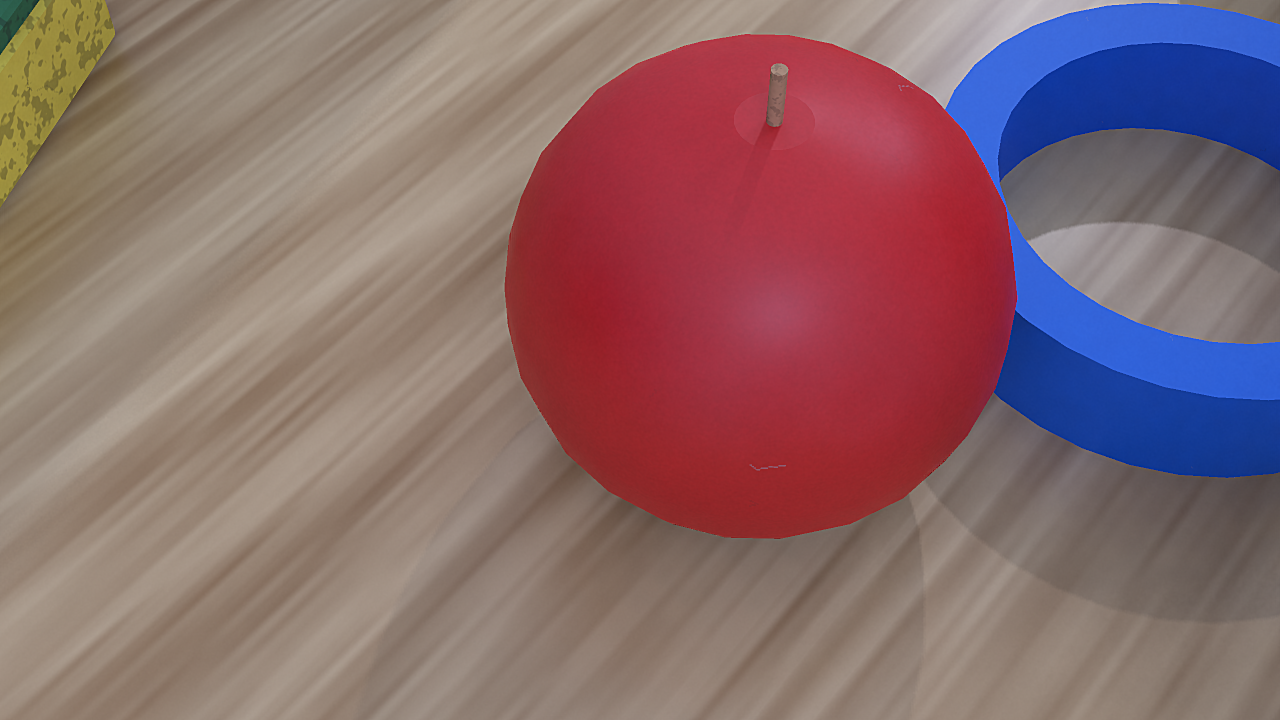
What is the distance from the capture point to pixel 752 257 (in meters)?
0.24

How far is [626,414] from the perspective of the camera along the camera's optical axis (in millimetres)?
248

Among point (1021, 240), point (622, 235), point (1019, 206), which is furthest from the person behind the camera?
point (1019, 206)

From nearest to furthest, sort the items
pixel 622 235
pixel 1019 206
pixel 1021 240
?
pixel 622 235, pixel 1021 240, pixel 1019 206

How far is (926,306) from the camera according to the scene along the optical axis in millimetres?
242

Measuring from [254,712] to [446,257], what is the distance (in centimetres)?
10.0

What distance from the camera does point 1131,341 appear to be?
28.9 centimetres

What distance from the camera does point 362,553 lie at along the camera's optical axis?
29.0 cm

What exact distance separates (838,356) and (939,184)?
0.03m

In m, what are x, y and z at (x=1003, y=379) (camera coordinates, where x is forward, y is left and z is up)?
(0.306, -0.067, -0.004)

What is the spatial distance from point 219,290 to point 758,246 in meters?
0.13

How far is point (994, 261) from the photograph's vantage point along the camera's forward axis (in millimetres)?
254

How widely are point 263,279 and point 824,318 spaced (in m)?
0.14

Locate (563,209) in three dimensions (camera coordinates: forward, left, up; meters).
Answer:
(0.252, 0.012, 0.023)

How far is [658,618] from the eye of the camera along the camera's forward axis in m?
0.28

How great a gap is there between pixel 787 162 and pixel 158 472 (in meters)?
0.13

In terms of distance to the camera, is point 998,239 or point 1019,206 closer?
point 998,239

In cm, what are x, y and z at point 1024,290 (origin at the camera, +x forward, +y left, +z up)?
(29.5, -6.8, 1.2)

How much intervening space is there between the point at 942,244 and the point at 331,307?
13.0 centimetres

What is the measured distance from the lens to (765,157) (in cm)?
24.2

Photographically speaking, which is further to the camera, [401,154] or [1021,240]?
[401,154]

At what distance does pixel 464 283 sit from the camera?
32.6 centimetres

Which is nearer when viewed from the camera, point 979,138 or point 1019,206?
point 979,138
